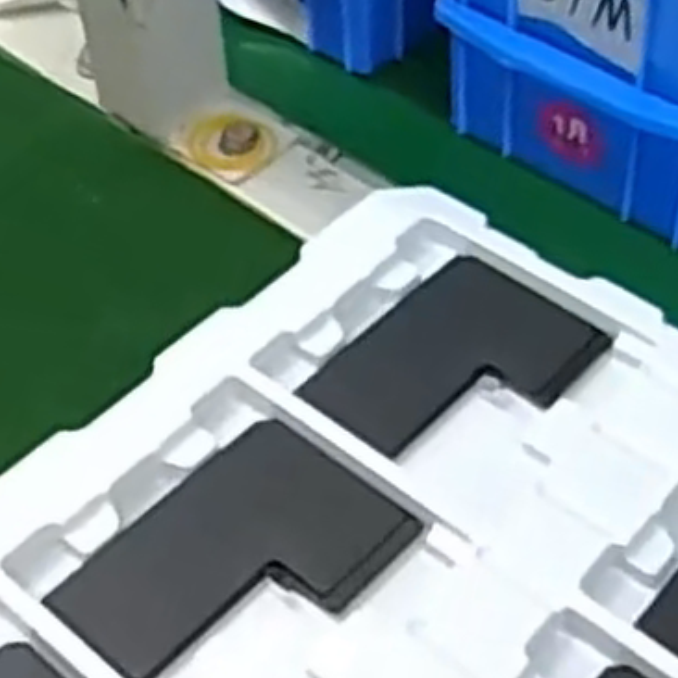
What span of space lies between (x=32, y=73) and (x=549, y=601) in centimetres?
34.3

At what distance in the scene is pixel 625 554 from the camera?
1.216 ft

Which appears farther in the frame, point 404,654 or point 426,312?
point 426,312

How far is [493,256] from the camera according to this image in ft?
1.515

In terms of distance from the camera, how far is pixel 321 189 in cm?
51.1

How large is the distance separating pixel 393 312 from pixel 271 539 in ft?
0.327

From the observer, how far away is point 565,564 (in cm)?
36.6

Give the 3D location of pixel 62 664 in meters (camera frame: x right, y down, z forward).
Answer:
(-0.075, 0.089, 0.358)

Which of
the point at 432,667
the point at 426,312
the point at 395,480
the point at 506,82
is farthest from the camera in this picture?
the point at 506,82

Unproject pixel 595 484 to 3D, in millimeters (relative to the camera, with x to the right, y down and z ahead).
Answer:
(78, 44, 385)

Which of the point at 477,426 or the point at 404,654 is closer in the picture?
the point at 404,654

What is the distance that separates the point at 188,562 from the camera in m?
0.380

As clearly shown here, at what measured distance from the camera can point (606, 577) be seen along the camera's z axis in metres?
0.370

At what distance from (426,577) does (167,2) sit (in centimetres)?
24.9

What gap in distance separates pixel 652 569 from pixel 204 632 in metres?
0.130

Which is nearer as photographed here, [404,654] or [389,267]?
[404,654]

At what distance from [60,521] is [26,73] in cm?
25.9

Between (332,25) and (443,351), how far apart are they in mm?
188

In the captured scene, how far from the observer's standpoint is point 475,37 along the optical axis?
0.481m

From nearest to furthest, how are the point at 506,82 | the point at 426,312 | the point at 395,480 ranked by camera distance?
1. the point at 395,480
2. the point at 426,312
3. the point at 506,82

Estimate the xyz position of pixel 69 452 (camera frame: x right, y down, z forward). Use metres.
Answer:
(-0.082, 0.035, 0.397)

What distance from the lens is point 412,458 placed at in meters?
0.401

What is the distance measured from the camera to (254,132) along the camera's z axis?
1.729 ft
